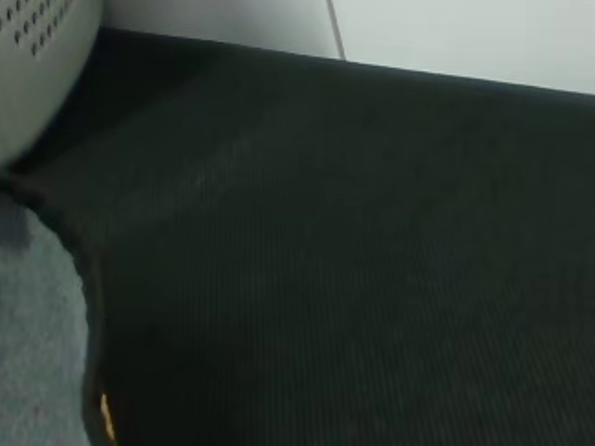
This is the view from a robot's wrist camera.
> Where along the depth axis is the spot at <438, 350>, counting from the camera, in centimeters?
29.6 cm.
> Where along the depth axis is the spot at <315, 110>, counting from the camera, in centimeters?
44.1 cm.
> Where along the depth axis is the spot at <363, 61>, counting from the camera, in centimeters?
52.1 cm.
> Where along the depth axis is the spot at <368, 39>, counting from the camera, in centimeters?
51.1 cm.
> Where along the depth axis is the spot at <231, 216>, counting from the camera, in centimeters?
38.3 cm.
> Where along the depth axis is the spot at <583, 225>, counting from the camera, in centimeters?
33.2 cm.
